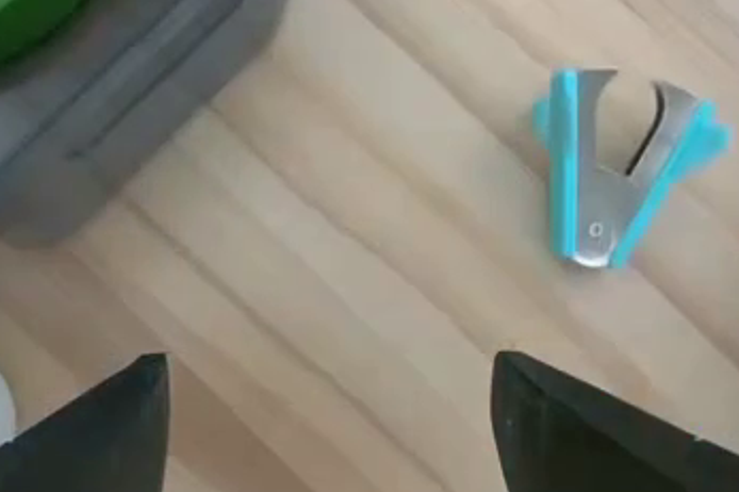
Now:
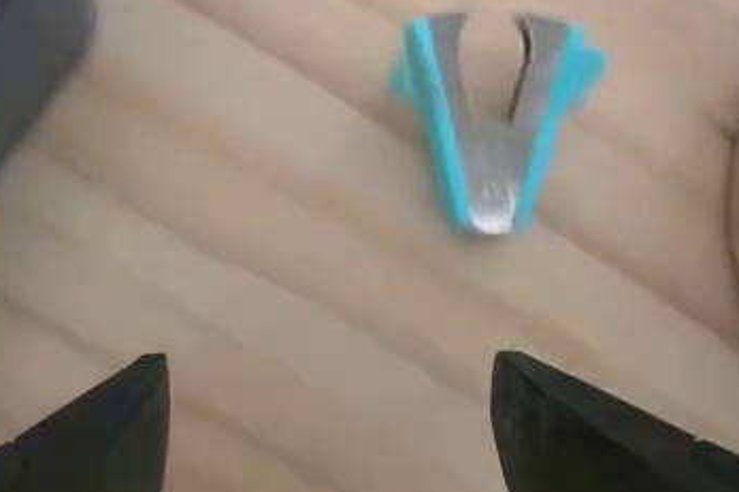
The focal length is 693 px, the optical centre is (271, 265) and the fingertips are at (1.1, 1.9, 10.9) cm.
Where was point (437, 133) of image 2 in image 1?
[561, 171]
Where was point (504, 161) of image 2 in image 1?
[614, 207]
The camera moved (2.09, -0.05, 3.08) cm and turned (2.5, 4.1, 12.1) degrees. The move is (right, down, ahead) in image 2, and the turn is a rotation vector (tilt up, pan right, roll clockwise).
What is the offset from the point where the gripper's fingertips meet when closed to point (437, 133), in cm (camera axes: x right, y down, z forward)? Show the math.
In image 1: (561, 171)
Lens distortion: small
With the camera's turn undone = (561, 171) rotated by (-2.5, -4.1, -12.1) degrees = (481, 152)
Disparity in x = 481 - 437 = 44 px
Pixels from centre = 481 - 271 = 210 px
Depth = (focal length · move right - pixels from centre · move ahead) / disparity = (693 · 2.09 - 210 · 3.08) / 44 = (1448.37 - 646.8) / 44 = 801.57 / 44 = 18.2 cm
Right of the camera = (x - centre x) · depth / focal length = (437 - 271) · 18.2 / 693 = 4.4 cm
Down from the camera = (y - centre y) · depth / focal length = (133 - 265) · 18.2 / 693 = -3.5 cm
Offset = (right, down, depth) - fingertips = (4.4, -3.5, 18.2) - (1.1, 1.9, 10.9) = (3.3, -5.4, 7.3) cm
Would the fingertips close on that exact spot? no
